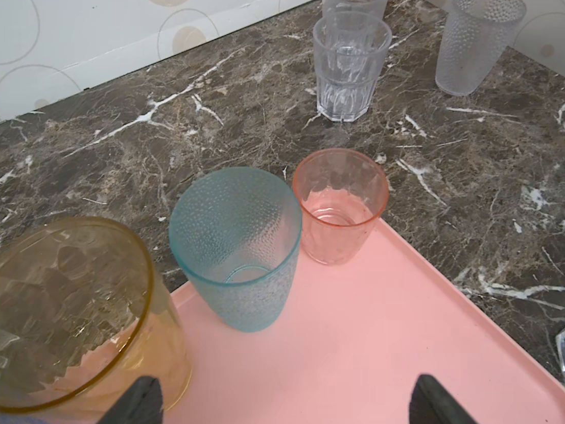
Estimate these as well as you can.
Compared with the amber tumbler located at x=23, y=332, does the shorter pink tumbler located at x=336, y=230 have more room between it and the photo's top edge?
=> No.
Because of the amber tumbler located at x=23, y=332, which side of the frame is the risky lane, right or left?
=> Left.
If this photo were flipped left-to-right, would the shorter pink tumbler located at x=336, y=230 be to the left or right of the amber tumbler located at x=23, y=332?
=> Left.
